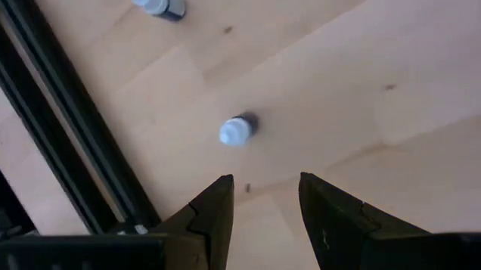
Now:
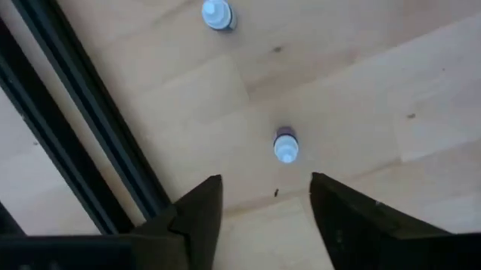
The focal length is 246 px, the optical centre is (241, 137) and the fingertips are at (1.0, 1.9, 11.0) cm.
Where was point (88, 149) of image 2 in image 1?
[77, 151]
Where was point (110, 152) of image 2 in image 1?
[89, 152]
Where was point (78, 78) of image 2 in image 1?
[57, 81]
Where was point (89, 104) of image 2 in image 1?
[68, 105]
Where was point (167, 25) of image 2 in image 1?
[127, 22]
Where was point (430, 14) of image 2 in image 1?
out of view
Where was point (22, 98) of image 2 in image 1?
[19, 101]
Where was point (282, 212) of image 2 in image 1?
[258, 211]
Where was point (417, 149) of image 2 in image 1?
[405, 127]
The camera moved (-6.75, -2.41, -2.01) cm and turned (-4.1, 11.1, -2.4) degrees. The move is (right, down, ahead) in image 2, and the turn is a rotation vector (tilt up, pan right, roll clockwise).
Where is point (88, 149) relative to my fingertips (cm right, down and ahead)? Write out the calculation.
Same point in image 1: (77, 151)
Lens distortion: small
With the camera's turn undone = (77, 151) rotated by (4.1, -11.1, 2.4) degrees = (-3, 125)
Disparity in x = -3 - 88 = -91 px
Pixels from centre = -3 - 241 = -244 px
Depth = (focal length · move right - pixels from centre · move ahead) / disparity = (246 · (-6.75) - (-244) · (-2.01)) / (-91) = (-1660.5 - 490.44) / (-91) = -2150.94 / (-91) = 23.6 cm
Right of the camera ≈ -14.9 cm
Down from the camera ≈ 1.2 cm
From the fingertips = (right, down, depth) - fingertips = (-14.9, 1.2, 23.6) - (1.0, 1.9, 11.0) = (-15.9, -0.7, 12.6) cm
Is that point where the fingertips would close? no
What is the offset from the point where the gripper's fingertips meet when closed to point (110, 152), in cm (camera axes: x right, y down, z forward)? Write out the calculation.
Same point in image 1: (89, 152)
Lens distortion: small
With the camera's turn undone = (89, 152) rotated by (4.1, -11.1, 2.4) degrees = (13, 127)
Disparity in x = 13 - 110 = -97 px
Pixels from centre = 13 - 241 = -228 px
Depth = (focal length · move right - pixels from centre · move ahead) / disparity = (246 · (-6.75) - (-228) · (-2.01)) / (-97) = (-1660.5 - 458.28) / (-97) = -2118.78 / (-97) = 21.8 cm
Right of the camera = (x - centre x) · depth / focal length = (110 - 241) · 21.8 / 246 = -11.6 cm
Down from the camera = (y - centre y) · depth / focal length = (152 - 137) · 21.8 / 246 = 1.3 cm
From the fingertips = (right, down, depth) - fingertips = (-11.6, 1.3, 21.8) - (1.0, 1.9, 11.0) = (-12.6, -0.6, 10.8) cm
Is that point where the fingertips would close? no
